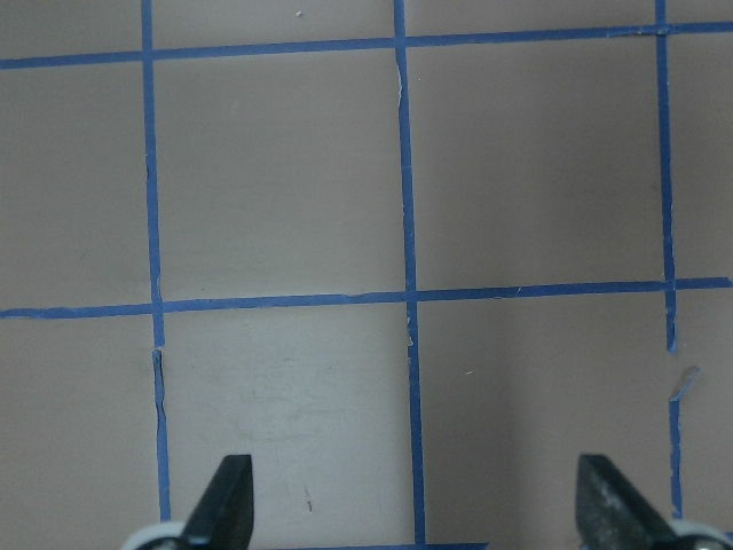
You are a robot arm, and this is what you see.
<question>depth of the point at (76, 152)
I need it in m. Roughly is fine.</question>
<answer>~0.51 m.</answer>
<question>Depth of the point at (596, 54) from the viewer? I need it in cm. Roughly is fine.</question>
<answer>~50 cm.</answer>
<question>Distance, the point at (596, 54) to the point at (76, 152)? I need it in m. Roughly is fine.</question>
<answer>~0.50 m.</answer>
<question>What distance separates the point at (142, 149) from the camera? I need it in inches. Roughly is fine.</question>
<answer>~20 in.</answer>
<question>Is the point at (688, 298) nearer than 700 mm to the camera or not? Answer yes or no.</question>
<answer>Yes.</answer>
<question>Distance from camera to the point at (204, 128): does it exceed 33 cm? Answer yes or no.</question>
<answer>Yes.</answer>
